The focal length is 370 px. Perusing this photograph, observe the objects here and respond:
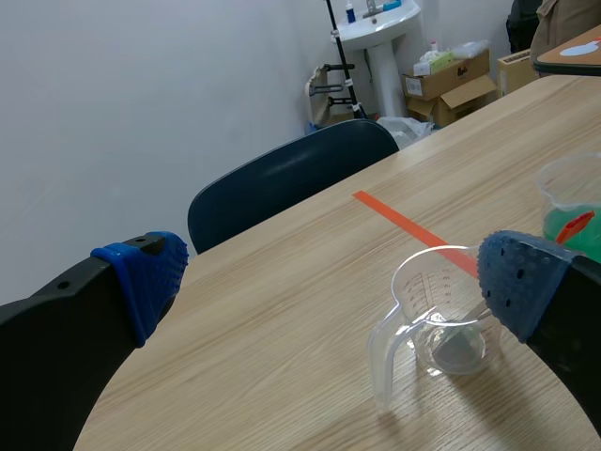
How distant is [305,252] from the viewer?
550 mm

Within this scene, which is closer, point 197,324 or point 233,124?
point 197,324

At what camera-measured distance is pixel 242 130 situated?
1477 mm

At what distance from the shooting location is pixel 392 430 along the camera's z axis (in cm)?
30.9

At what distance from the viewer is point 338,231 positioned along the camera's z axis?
1.857 ft

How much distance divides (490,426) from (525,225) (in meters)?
0.258

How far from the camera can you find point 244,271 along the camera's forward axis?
22.12 inches

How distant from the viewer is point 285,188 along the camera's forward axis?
0.710m

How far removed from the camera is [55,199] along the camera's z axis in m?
0.715

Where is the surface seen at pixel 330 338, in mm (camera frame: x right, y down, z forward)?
(29, 117, 408)

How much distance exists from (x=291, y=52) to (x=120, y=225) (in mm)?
1644

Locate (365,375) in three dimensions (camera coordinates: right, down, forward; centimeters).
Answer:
(6.0, 13.9, 35.9)

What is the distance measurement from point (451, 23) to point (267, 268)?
2.403 m

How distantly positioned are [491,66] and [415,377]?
8.564ft

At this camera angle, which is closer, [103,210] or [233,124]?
[103,210]

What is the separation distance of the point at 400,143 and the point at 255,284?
1943 mm

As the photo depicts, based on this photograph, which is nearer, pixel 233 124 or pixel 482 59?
pixel 233 124

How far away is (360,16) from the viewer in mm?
2309

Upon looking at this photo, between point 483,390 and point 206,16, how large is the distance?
144.3 cm

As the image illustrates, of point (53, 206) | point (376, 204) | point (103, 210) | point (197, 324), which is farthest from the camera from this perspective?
point (103, 210)

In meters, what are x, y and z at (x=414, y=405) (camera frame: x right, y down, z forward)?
(0.097, 0.151, 0.320)

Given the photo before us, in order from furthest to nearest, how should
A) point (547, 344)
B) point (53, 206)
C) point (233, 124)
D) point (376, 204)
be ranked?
1. point (233, 124)
2. point (53, 206)
3. point (376, 204)
4. point (547, 344)

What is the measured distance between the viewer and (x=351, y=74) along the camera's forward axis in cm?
240.5
